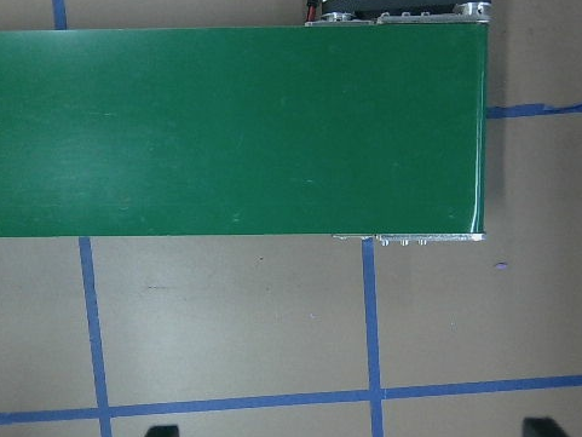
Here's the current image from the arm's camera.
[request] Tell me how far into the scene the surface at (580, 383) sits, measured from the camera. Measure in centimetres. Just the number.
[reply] 48.7
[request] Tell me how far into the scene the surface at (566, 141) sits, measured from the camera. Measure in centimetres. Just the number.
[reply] 46.4
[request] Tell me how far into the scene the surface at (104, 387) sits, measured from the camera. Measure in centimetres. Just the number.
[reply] 50.5
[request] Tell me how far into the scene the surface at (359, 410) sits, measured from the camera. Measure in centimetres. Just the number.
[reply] 49.8
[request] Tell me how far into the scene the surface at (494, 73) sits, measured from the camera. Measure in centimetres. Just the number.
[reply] 46.0
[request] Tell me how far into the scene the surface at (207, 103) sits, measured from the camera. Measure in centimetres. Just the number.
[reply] 40.5
